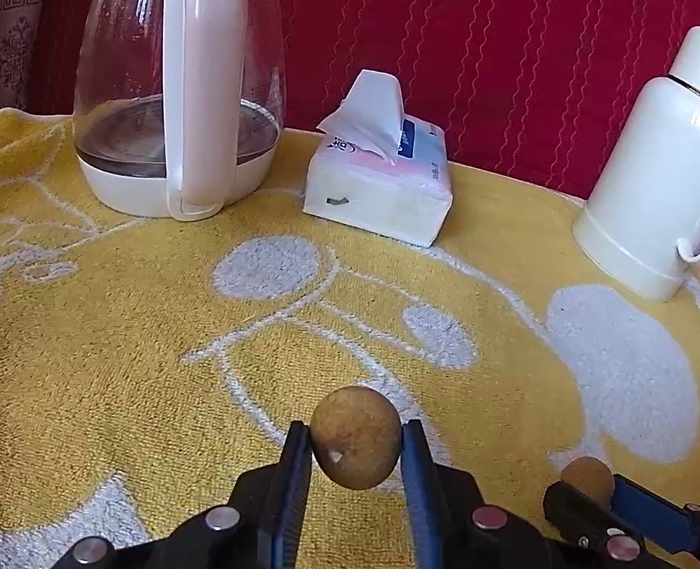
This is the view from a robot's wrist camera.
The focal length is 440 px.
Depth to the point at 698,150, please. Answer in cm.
~25.4cm.

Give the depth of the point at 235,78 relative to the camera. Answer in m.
~0.178m.

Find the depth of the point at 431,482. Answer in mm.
~88mm.

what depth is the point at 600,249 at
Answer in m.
~0.345m.

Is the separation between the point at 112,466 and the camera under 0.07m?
No.

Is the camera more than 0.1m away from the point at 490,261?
Yes.

